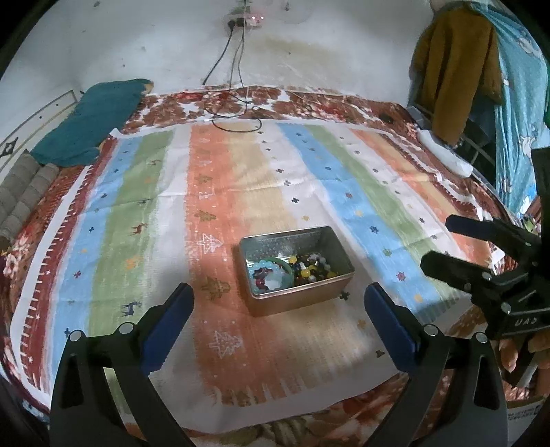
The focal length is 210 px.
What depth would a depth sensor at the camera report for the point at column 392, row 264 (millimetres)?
365mm
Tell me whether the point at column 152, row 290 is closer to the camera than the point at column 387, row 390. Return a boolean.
false
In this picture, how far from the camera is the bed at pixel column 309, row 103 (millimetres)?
924mm
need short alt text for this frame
An open metal container of small items sits on a striped cloth, with black gripper parts in the foreground.
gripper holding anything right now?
No, the black jaws at the bottom are open with nothing between them.
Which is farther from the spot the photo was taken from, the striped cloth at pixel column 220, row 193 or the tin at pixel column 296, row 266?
the striped cloth
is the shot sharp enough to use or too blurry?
sharp enough, mostly in focus
